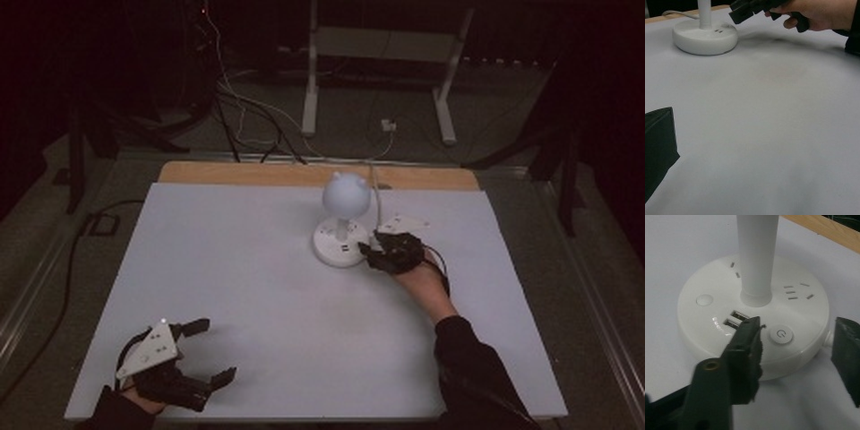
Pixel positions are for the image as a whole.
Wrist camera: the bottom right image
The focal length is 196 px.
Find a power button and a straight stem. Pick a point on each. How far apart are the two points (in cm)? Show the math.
Power button: at (781, 334), depth ≈ 13.2 cm
Straight stem: at (756, 255), depth ≈ 11.3 cm
Offset in the image plane ≈ 4.9 cm
Depth offset = 13.2 - 11.3 = 1.9 cm
Total distance = √(offset in the image plane² + depth offset²) = √(4.9² + 1.9²) = 5.3 cm
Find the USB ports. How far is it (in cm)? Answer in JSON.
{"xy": [740, 315], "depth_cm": 13.8}
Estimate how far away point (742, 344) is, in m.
0.076
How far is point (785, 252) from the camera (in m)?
0.240
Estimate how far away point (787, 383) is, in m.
0.143
